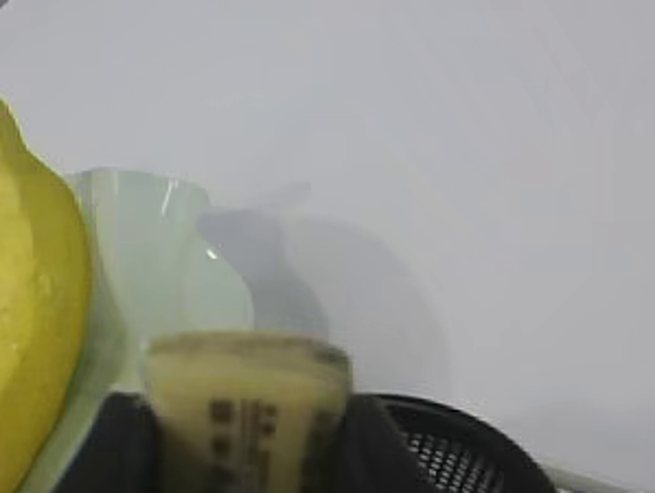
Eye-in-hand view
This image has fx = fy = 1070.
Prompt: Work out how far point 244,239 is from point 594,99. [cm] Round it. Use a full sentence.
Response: From point 244,239 to point 594,99 it is 14cm.

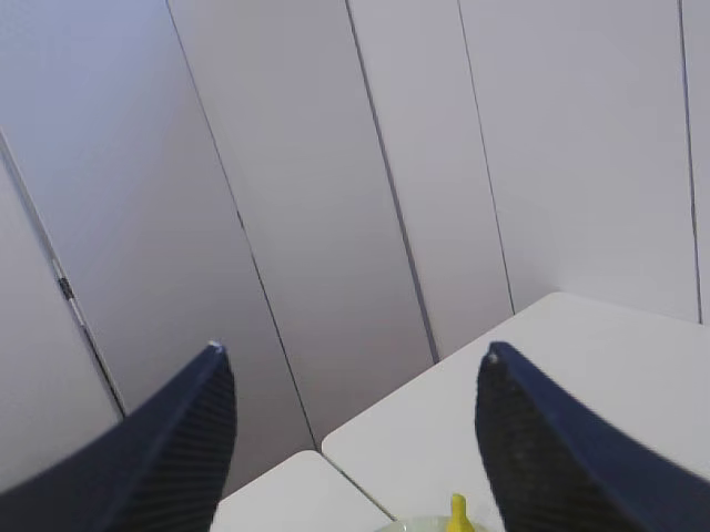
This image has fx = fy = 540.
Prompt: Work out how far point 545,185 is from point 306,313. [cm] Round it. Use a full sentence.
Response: From point 545,185 to point 306,313 it is 69cm.

